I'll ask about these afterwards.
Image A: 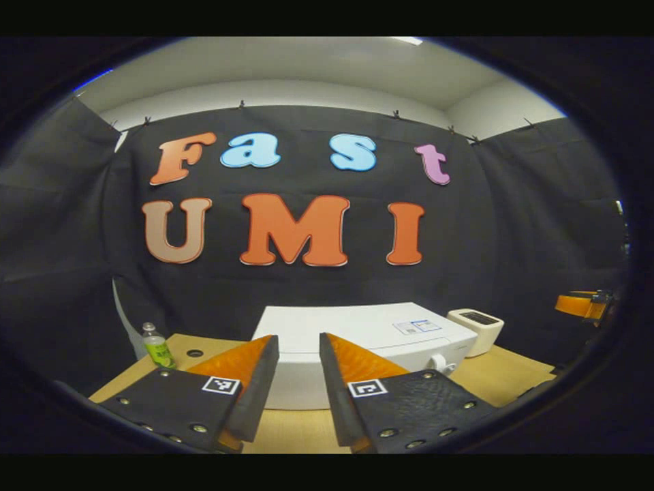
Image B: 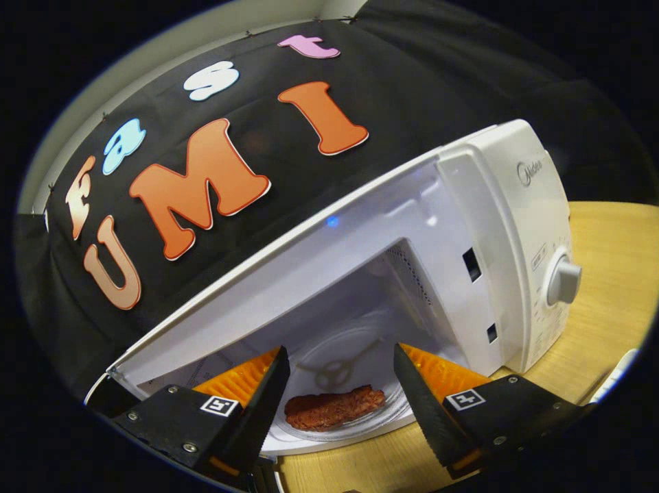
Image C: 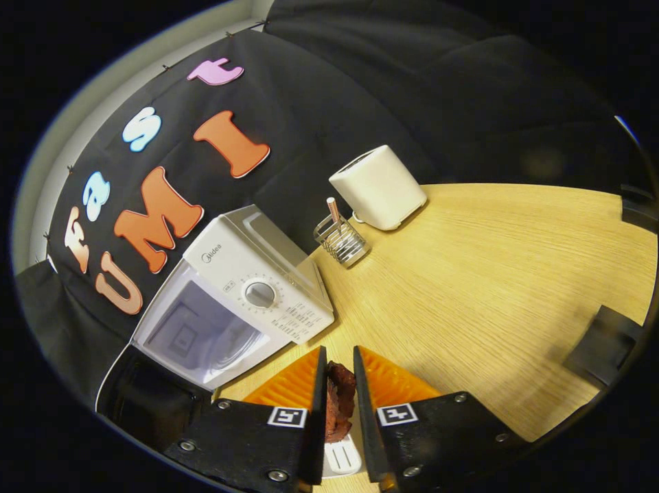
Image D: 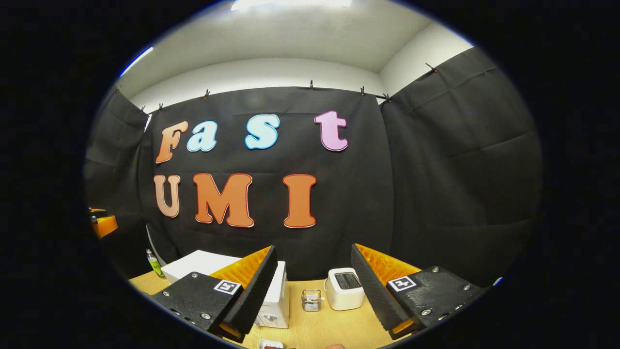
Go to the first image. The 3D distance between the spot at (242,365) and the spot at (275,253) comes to 65.4cm.
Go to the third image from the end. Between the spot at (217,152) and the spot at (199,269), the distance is 35.9cm.
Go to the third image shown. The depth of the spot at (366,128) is 73.4cm.
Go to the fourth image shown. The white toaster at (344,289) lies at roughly 41.0cm from the camera.
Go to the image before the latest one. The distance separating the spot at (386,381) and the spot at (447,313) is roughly 16.5cm.
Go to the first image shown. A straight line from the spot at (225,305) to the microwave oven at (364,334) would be 54.8cm long.
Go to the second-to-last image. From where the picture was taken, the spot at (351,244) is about 47.0cm away.
